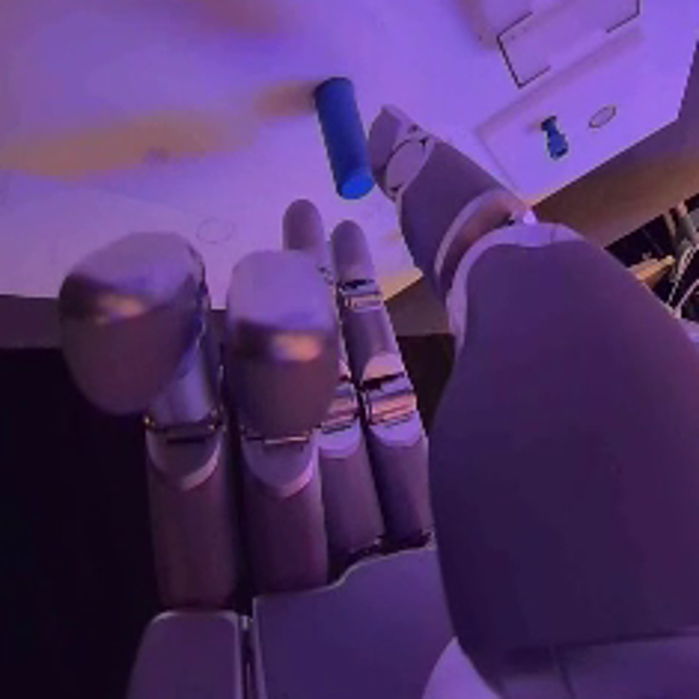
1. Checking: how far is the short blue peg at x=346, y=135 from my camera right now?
5.3 inches
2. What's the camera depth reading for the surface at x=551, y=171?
11.0 inches
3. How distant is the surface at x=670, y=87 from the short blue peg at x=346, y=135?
10.4 inches
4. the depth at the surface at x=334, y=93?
5.5 inches
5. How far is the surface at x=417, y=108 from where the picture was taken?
7.3 inches
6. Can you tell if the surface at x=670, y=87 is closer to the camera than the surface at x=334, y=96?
No
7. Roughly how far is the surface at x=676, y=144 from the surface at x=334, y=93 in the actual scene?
15.6 inches
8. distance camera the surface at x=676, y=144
12.0 inches
